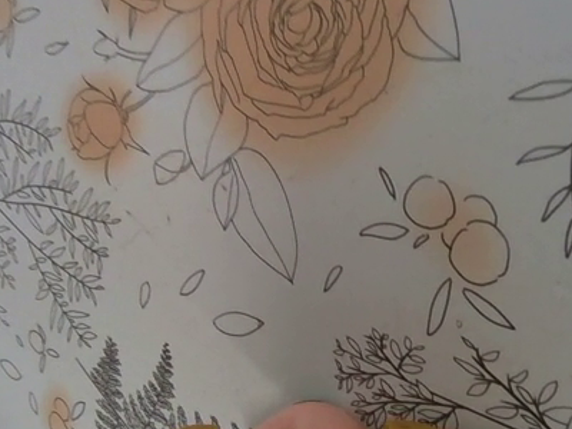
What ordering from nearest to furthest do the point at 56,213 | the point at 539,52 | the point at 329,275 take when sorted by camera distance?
1. the point at 539,52
2. the point at 329,275
3. the point at 56,213

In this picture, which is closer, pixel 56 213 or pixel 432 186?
pixel 432 186

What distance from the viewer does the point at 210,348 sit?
0.12 meters

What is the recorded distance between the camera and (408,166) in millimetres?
87

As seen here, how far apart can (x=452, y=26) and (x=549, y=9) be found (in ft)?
0.04

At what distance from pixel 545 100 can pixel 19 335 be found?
0.480ft

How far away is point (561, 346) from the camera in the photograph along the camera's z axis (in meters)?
0.08

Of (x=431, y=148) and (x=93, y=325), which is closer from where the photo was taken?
(x=431, y=148)

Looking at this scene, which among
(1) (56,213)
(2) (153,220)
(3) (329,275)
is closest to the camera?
(3) (329,275)

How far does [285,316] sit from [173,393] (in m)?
0.04

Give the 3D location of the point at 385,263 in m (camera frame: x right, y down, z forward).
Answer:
(0.016, 0.008, 0.091)

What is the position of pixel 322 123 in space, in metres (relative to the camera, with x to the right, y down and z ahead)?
(0.006, -0.015, 0.095)

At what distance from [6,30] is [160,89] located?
2.25 inches

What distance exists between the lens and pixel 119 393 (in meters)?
0.14

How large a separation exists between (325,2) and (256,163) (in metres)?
0.03

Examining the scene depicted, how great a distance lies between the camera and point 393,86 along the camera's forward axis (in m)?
0.09

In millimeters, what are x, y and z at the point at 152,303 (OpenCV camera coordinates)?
(-30, 20, 125)

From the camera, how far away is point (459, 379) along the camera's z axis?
0.09 m

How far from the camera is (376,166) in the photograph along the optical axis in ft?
0.30

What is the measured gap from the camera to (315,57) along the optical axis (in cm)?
9.5

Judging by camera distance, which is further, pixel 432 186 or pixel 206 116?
pixel 206 116

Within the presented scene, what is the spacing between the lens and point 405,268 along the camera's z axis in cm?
8.9
